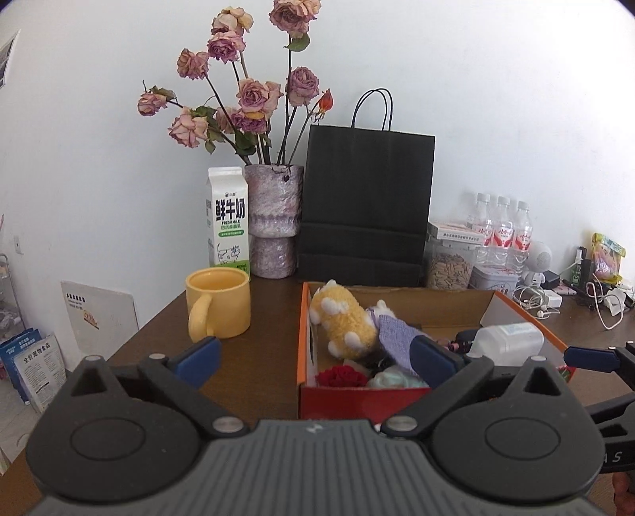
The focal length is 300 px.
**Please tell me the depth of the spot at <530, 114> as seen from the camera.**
approx. 552 mm

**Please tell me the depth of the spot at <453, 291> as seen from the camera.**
approx. 442 mm

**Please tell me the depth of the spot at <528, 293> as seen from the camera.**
approx. 583 mm

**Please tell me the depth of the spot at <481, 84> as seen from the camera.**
approx. 551 mm

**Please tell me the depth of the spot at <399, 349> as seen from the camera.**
approx. 330 mm

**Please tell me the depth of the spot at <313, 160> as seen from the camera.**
approx. 560 mm

